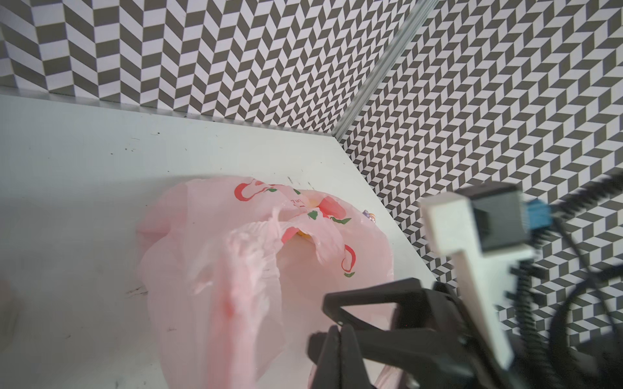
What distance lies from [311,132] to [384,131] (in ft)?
0.778

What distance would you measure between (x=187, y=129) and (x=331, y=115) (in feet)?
1.452

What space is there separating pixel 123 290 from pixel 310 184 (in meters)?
0.366

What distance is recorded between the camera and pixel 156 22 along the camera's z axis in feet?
1.012

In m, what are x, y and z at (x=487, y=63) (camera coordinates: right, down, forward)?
(0.369, -0.335, 0.524)

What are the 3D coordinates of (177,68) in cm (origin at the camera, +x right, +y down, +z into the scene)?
(-26.1, -22.5, 36.6)

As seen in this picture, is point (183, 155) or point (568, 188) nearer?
point (183, 155)

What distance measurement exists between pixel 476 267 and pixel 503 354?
4.6 cm

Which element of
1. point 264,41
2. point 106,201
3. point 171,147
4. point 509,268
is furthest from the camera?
point 264,41

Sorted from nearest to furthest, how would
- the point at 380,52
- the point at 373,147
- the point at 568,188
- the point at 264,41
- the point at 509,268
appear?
1. the point at 509,268
2. the point at 264,41
3. the point at 568,188
4. the point at 380,52
5. the point at 373,147

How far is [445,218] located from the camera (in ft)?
0.392

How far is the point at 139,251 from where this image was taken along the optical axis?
0.834ft

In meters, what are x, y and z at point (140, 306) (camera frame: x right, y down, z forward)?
(-0.204, 0.094, 0.229)

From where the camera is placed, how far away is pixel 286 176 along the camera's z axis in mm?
488

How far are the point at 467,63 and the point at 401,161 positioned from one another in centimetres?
27.4

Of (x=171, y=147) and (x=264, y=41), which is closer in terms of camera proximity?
(x=171, y=147)

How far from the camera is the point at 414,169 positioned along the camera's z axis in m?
0.674

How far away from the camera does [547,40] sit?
18.14 inches

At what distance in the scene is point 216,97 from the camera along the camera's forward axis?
0.442 m

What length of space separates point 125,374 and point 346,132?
75.2 centimetres

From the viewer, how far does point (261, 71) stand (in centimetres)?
45.7

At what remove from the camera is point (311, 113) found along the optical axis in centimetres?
64.6

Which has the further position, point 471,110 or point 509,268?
point 471,110
